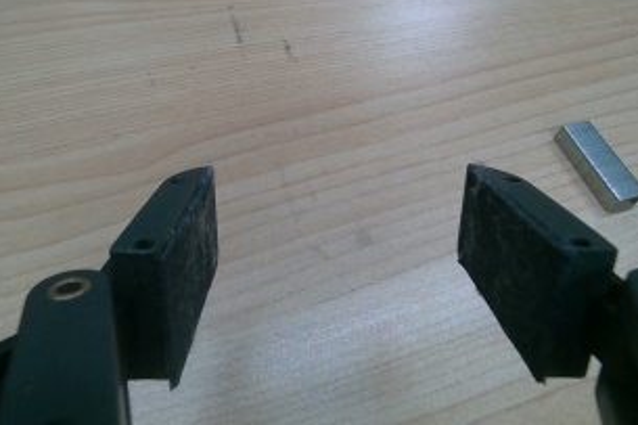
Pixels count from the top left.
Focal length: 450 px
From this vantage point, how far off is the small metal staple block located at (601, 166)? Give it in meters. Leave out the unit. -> 0.168
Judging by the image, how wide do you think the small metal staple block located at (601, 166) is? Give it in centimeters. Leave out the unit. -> 1.5
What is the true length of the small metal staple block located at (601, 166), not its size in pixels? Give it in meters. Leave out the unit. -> 0.037
